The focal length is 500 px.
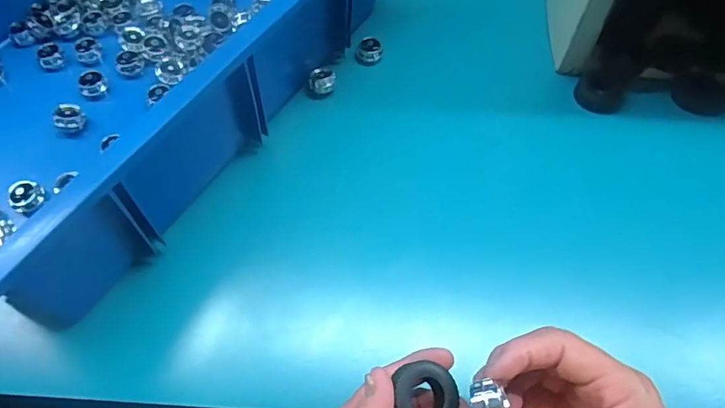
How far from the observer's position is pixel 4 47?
0.486 m

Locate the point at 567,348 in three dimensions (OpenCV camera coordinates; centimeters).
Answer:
(10.1, 7.1, 24.9)

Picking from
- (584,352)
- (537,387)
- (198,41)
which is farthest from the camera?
(198,41)

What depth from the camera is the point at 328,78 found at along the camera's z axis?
46.5cm

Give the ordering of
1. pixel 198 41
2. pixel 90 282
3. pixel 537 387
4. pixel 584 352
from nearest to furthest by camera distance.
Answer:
pixel 584 352 < pixel 537 387 < pixel 90 282 < pixel 198 41

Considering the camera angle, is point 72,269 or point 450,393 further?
point 72,269

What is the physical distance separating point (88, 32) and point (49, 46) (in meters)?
0.040

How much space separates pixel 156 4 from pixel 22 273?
0.335m

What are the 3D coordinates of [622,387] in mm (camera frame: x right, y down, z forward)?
(123, 87, 240)

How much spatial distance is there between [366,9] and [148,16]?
0.213 metres

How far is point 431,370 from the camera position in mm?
269

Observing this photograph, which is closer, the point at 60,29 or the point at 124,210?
the point at 124,210

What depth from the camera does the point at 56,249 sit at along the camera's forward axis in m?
0.281

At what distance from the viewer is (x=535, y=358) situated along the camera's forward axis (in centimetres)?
24.7

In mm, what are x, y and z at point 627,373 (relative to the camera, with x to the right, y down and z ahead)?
(127, 82, 242)

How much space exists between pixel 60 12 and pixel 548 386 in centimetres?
54.5

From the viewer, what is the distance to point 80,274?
1.055ft

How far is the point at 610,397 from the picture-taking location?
9.43 inches

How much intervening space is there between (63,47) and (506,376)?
490 millimetres

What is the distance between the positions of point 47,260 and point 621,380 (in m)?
0.309

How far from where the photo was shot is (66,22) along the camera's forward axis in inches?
19.50

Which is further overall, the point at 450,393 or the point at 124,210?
the point at 124,210

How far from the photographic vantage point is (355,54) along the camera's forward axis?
0.502 metres
